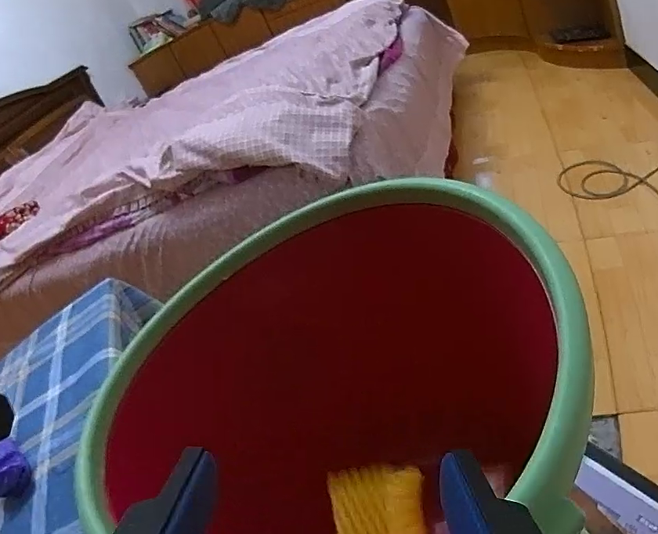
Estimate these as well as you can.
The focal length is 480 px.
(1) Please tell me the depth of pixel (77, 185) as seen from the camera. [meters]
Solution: 1.425
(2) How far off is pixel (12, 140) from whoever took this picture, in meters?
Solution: 2.287
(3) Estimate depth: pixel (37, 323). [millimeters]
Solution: 1187
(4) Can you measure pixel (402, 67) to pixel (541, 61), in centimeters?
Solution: 148.8
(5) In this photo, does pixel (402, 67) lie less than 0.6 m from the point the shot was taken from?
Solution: no
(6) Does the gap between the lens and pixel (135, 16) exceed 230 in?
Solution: no
